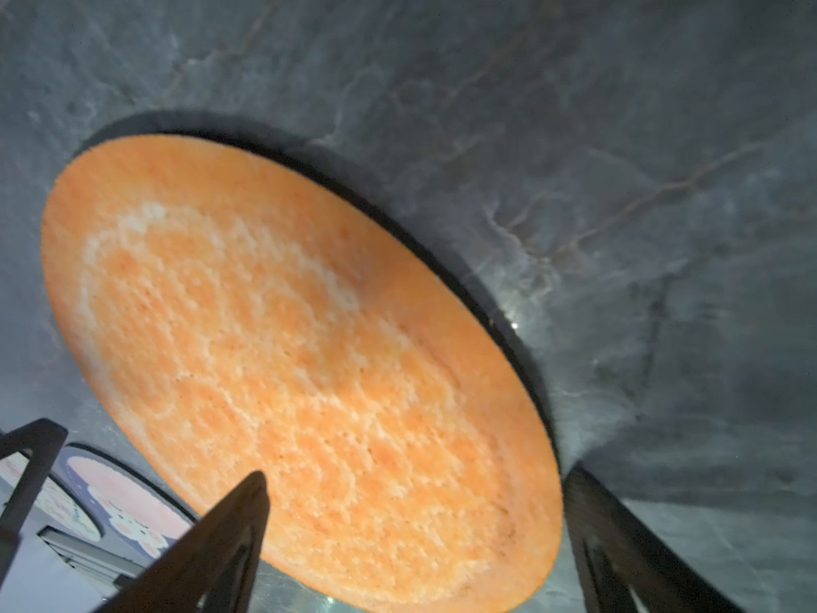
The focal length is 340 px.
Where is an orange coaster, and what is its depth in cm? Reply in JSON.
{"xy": [271, 343], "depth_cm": 10.3}
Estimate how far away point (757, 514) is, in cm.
7.8
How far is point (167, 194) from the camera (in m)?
0.091
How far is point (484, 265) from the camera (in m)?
0.073
